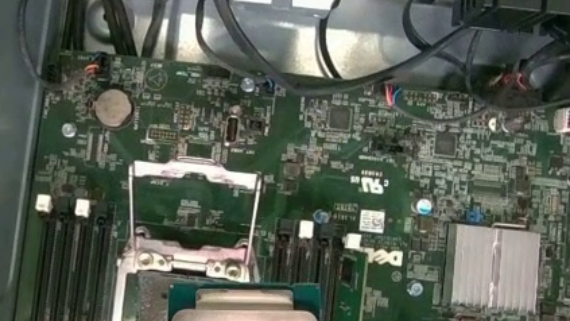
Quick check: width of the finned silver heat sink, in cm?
4.7 centimetres
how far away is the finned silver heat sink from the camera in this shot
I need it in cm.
27.1 centimetres
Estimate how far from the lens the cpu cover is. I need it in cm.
28.9 centimetres
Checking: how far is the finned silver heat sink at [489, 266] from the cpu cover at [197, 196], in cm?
15.5 centimetres
